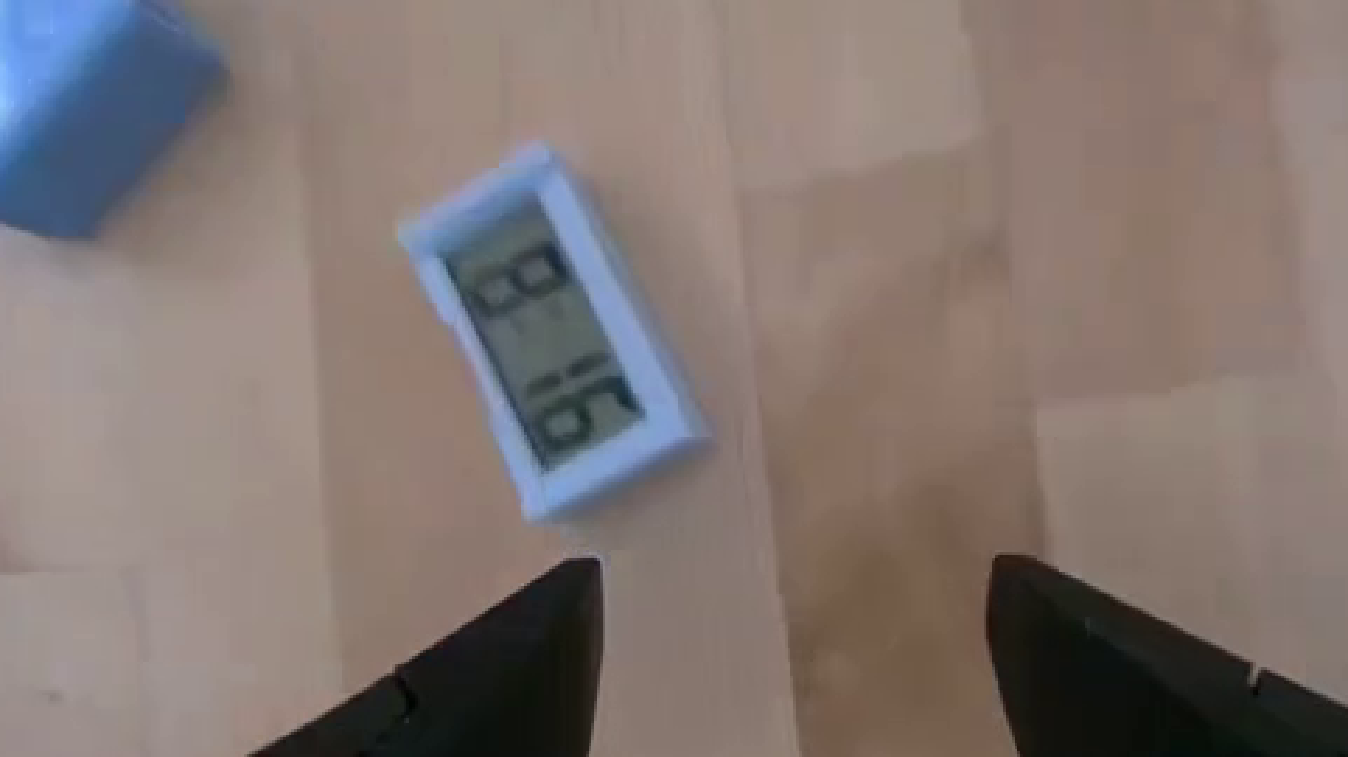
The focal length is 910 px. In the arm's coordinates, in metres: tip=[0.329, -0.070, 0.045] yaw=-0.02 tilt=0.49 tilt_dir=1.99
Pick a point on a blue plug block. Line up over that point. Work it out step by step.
Blue plug block: pixel (40, 71)
Spot straight below the gripper: (846, 572)
Error right in the image ≈ -0.150 m
Error up in the image ≈ 0.094 m
Image right, in the arm's axes = (cos(yaw), sin(yaw)) = (cos(-0.02), sin(-0.02)) = (1.000, -0.020)
Image up, in the arm's axes = (-sin(yaw), cos(yaw)) = (0.020, 1.000)
Move = error right × image right + error up × image up = -0.150 × (1.000, -0.020) + 0.094 × (0.020, 1.000) = (-0.148, 0.097) m
Target = tip + move = (0.329, -0.070) + (-0.148, 0.097) = (0.181, 0.027) m
Distance to move = √((-0.148)² + 0.097²) = 0.177 m
Lined up already (within 0.02 m)? 0.177 ≥ 0.02, so no
